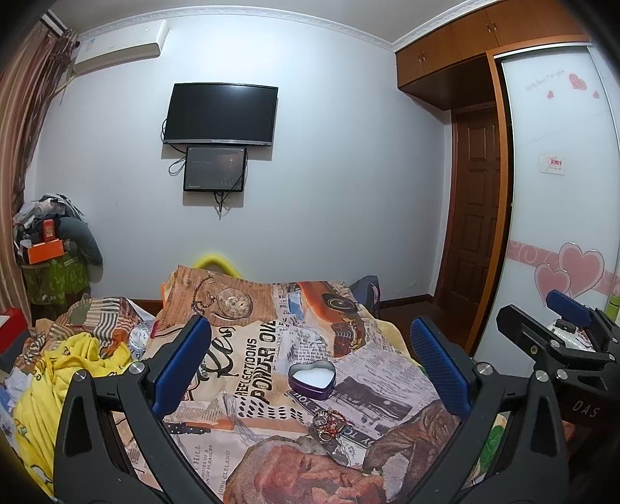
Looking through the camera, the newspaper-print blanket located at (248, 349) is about 20.7 inches away.
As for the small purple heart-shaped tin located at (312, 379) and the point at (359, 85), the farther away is the point at (359, 85).
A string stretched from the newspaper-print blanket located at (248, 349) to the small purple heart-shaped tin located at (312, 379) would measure 6.9 inches.
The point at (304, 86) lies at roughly 57.4 inches from the camera.
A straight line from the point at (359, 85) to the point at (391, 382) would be 79.0 inches long.
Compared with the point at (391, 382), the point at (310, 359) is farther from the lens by 3.5 inches.
